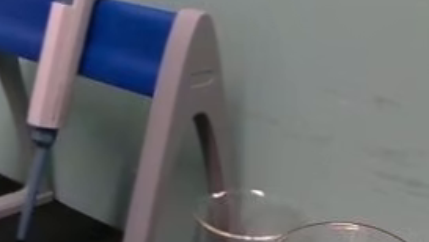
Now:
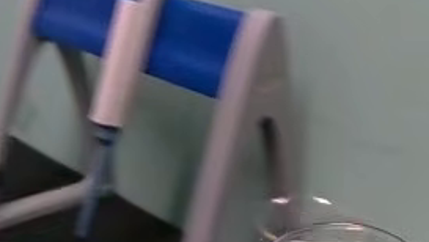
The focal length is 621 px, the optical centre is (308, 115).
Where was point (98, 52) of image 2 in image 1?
[32, 56]
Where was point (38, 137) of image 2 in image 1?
out of view
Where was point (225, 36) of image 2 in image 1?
[159, 36]
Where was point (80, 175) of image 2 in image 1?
[19, 184]
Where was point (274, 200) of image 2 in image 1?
[212, 195]
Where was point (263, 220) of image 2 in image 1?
[202, 215]
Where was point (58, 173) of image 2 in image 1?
out of view
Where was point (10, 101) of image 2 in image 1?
out of view
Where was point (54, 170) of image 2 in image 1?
out of view
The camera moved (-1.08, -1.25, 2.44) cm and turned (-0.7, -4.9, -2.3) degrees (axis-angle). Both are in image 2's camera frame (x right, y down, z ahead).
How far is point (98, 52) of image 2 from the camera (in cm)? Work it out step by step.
Match in image 1: (32, 56)
Lens distortion: small
Without the rotation = (32, 56) rotated by (0.7, 4.9, 2.3) degrees = (96, 41)
Disparity in y = 41 − 52 = -11 px
Pixels from centre = 41 − 115 = -74 px
Depth = (focal length × move down − pixels from centre × move ahead) / disparity = (621 × (-1.25) − (-74) × 2.44) / (-11) = (-776.25 − (-180.56)) / (-11) = -595.69 / (-11) = 54.2 cm
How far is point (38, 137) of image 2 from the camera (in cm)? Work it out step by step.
Match in image 1: out of view, so can't triangulate
Depth ≈ 82.7 cm
